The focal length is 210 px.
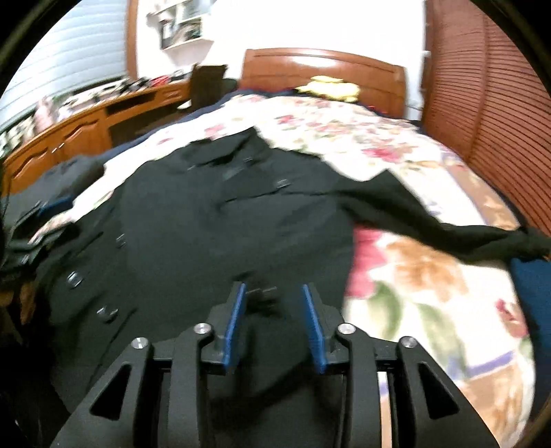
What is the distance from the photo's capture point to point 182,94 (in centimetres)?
167.7

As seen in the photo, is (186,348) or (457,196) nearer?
(186,348)

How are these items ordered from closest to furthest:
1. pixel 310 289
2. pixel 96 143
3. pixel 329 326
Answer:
pixel 329 326 → pixel 310 289 → pixel 96 143

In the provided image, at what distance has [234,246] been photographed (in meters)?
0.211

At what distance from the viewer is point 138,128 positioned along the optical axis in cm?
146.0

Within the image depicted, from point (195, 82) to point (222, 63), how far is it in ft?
1.904

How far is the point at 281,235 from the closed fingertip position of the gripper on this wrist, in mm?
102

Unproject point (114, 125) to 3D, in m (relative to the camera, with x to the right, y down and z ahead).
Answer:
(-1.266, -0.833, 1.233)

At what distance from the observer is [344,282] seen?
18.1 cm

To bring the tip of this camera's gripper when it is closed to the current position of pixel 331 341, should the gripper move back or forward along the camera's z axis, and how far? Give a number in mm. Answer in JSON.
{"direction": "back", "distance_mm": 55}

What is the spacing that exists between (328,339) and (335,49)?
1945 millimetres

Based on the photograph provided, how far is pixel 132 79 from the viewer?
54.41 inches

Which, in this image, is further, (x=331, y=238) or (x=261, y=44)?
(x=261, y=44)

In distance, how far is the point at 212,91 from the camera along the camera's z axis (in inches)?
60.08

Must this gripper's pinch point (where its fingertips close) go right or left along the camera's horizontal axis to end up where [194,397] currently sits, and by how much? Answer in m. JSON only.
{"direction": "left", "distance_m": 0.023}

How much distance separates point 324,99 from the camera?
51.86 inches

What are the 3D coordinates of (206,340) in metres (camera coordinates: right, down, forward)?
(-0.025, 0.041, 0.071)

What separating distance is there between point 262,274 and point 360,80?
174.4cm

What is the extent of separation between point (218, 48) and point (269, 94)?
0.880 meters

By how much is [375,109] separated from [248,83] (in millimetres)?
1098

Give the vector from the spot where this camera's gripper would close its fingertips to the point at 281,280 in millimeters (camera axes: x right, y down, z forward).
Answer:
(5, 6, 51)

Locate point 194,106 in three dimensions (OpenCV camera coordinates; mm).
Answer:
(-630, -979, 1435)

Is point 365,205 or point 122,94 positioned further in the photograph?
point 122,94

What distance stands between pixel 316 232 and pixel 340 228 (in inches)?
1.11

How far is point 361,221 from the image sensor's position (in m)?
0.246

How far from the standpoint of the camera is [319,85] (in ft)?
4.393

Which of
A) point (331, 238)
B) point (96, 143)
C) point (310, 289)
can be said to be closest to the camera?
point (310, 289)
